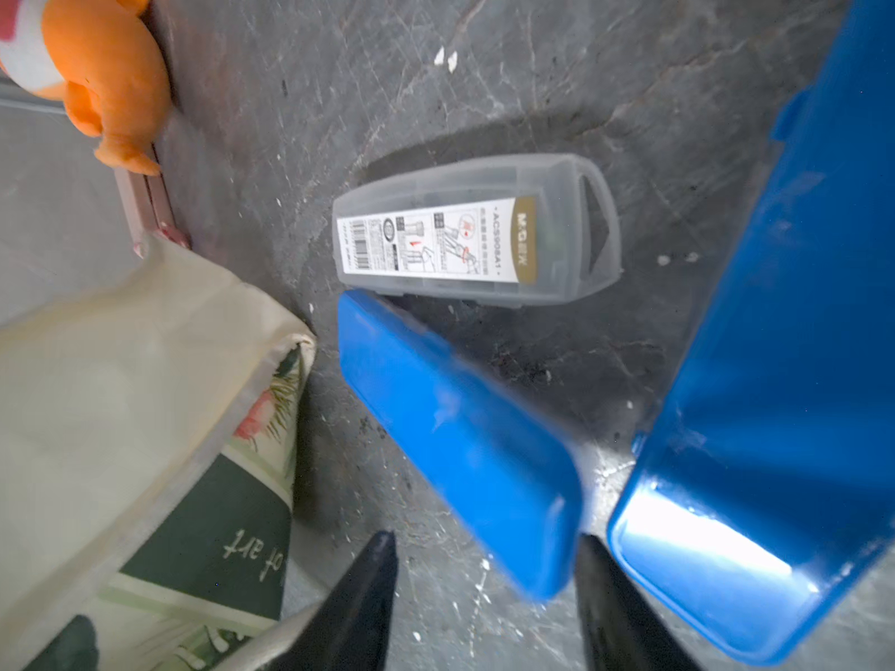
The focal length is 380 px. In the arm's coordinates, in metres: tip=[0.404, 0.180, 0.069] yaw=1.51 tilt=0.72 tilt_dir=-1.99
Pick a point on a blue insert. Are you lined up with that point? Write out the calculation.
Blue insert: at (866, 364)
Going straight down, the gripper lands at: (519, 526)
Offset right in the image ≈ 0.063 m
Offset up in the image ≈ 0.048 m
Image right, in the arm's axes = (cos(yaw), sin(yaw)) = (cos(1.51), sin(1.51)) = (0.061, 0.998)
Image up, in the arm's axes = (-sin(yaw), cos(yaw)) = (-0.998, 0.061)
Move = offset right × image right + offset up × image up = 0.063 × (0.061, 0.998) + 0.048 × (-0.998, 0.061) = (-0.044, 0.066) m
Target = tip + move = (0.404, 0.180) + (-0.044, 0.066) = (0.360, 0.246) m
Distance to move = √((-0.044)² + 0.066²) = 0.079 m
Lined up (within 0.02 m)? 0.079 ≥ 0.02, so no
